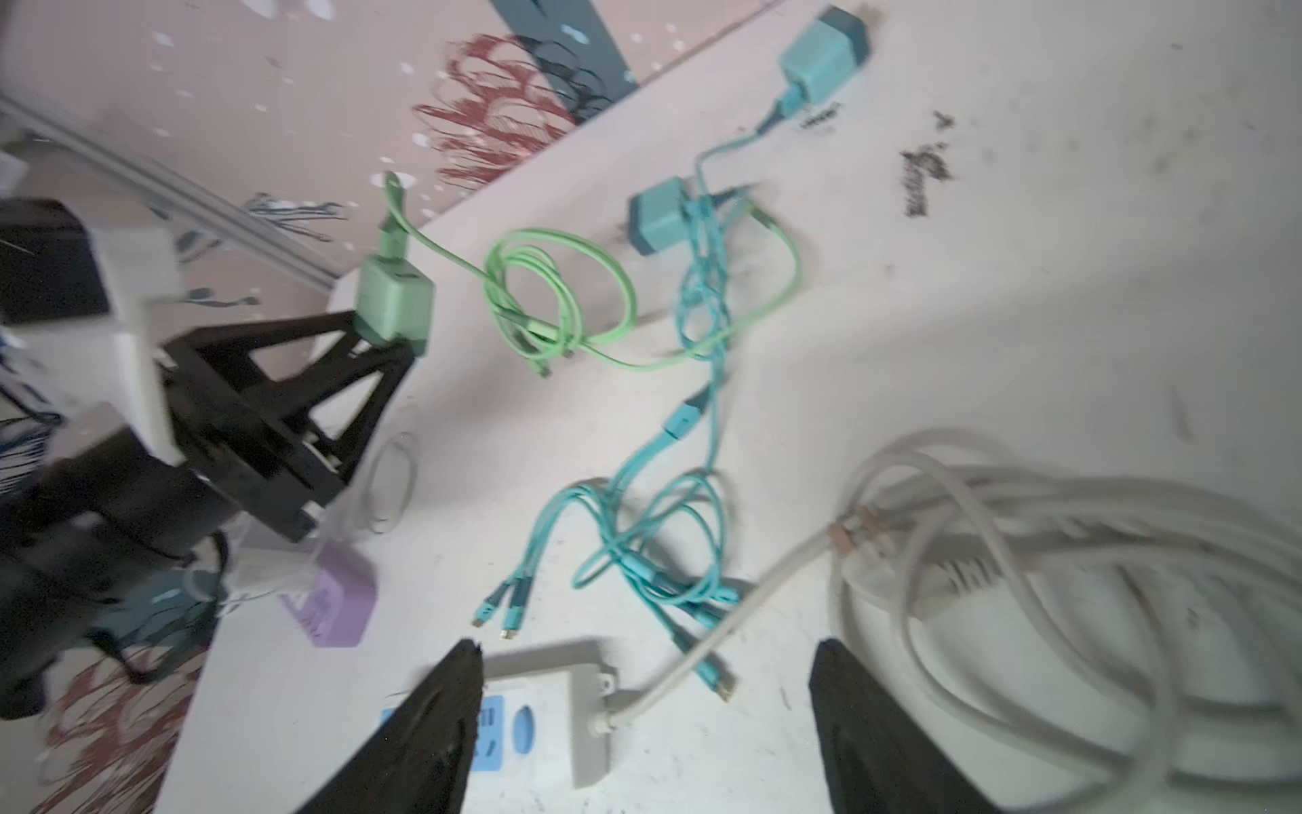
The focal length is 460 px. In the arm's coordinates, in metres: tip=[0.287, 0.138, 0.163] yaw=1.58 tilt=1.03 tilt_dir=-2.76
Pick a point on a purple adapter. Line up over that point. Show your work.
Purple adapter: pixel (338, 599)
Where the gripper would land: (820, 646)
Error right in the image ≈ -0.394 m
Error up in the image ≈ 0.036 m
Image right, in the arm's axes = (cos(yaw), sin(yaw)) = (cos(1.58), sin(1.58)) = (-0.009, 1.000)
Image up, in the arm's axes = (-sin(yaw), cos(yaw)) = (-1.000, -0.009)
Move = error right * image right + error up * image up = -0.394 * (-0.009, 1.000) + 0.036 * (-1.000, -0.009) = (-0.032, -0.394) m
New position = tip + move = (0.287, 0.138) + (-0.032, -0.394) = (0.255, -0.256) m
Distance to move = sqrt((-0.032)^2 + (-0.394)^2) = 0.395 m
Already lined up (within 0.02 m)? 0.395 >= 0.02, so no
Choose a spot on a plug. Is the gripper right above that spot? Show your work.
Plug: pixel (390, 302)
Where the gripper would land: (820, 646)
Error right in the image ≈ -0.166 m
Error up in the image ≈ 0.159 m
Image right, in the arm's axes = (cos(yaw), sin(yaw)) = (cos(1.58), sin(1.58)) = (-0.009, 1.000)
Image up, in the arm's axes = (-sin(yaw), cos(yaw)) = (-1.000, -0.009)
Move = error right * image right + error up * image up = -0.166 * (-0.009, 1.000) + 0.159 * (-1.000, -0.009) = (-0.158, -0.167) m
New position = tip + move = (0.287, 0.138) + (-0.158, -0.167) = (0.129, -0.029) m
Distance to move = sqrt((-0.158)^2 + (-0.167)^2) = 0.230 m
Lined up (within 0.02 m)? 0.230 >= 0.02, so no
